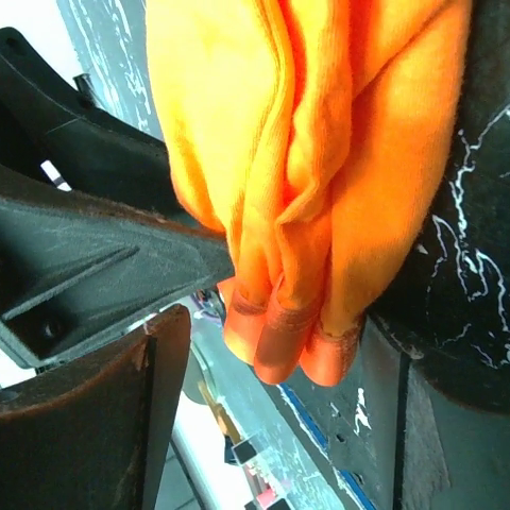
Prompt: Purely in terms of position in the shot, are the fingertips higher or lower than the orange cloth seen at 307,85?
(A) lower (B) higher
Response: (A) lower

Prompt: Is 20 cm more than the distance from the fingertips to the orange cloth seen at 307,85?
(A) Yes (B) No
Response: (A) Yes

